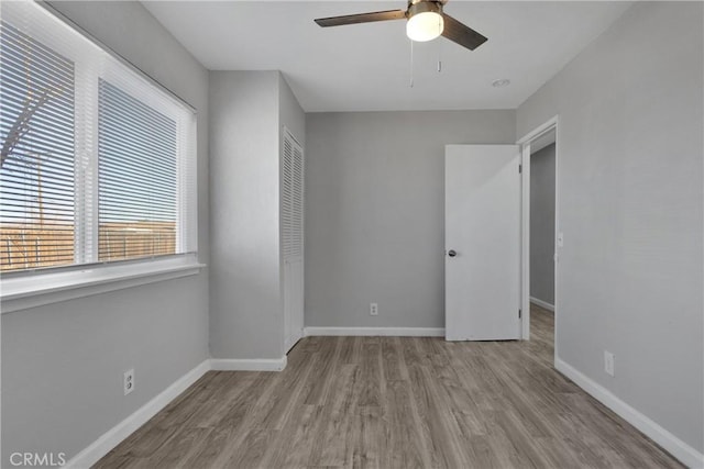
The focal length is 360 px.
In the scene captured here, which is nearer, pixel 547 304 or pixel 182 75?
pixel 182 75

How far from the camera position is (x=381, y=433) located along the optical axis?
6.53 ft

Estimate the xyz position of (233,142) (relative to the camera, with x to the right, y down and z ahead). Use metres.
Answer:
(-0.96, -0.75, 2.94)

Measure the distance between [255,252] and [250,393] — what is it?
1.05 metres

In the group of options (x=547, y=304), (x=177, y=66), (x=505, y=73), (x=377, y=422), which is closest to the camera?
(x=377, y=422)

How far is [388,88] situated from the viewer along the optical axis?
331 centimetres

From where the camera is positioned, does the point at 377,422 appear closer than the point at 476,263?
Yes

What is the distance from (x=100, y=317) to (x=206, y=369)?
1317 millimetres

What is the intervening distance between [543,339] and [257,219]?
10.3ft

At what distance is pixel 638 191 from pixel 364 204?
2.43 meters

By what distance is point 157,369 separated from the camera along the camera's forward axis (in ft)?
7.41

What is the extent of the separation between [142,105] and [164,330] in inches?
54.6

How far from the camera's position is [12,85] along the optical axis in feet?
4.49

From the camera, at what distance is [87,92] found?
5.70ft

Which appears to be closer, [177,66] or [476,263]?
[177,66]

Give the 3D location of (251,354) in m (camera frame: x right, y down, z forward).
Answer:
(-0.82, 0.98, 2.96)

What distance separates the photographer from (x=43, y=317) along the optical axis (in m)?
1.48

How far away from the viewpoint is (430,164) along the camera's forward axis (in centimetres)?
395

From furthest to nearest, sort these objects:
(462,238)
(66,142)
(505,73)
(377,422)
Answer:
(462,238) > (505,73) > (377,422) > (66,142)

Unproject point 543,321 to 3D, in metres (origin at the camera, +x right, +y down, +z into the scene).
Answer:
(2.44, 1.10, 4.61)

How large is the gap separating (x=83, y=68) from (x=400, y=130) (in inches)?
114

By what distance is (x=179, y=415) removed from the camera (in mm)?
2195

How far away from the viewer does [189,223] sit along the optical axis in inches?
106
